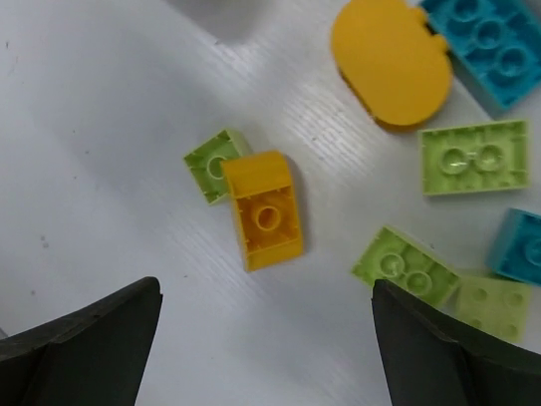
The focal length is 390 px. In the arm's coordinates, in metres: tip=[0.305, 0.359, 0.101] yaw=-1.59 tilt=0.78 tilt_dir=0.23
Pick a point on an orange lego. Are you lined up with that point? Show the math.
Orange lego: pixel (266, 209)
Spot straight below the gripper: (300, 257)
Error right in the picture ~ -0.016 m
Error up in the picture ~ 0.027 m
Picture right, in the arm's axes = (cos(yaw), sin(yaw)) = (cos(-1.59), sin(-1.59)) = (-0.019, -1.000)
Picture up, in the arm's axes = (-sin(yaw), cos(yaw)) = (1.000, -0.019)
Move = error right * picture right + error up * picture up = -0.016 * (-0.019, -1.000) + 0.027 * (1.000, -0.019) = (0.027, 0.015) m
Goal = tip + move = (0.305, 0.359) + (0.027, 0.015) = (0.332, 0.374) m
Distance to move = sqrt(0.027**2 + 0.015**2) = 0.031 m
Lined up (within 0.02 m)? 0.031 >= 0.02, so no
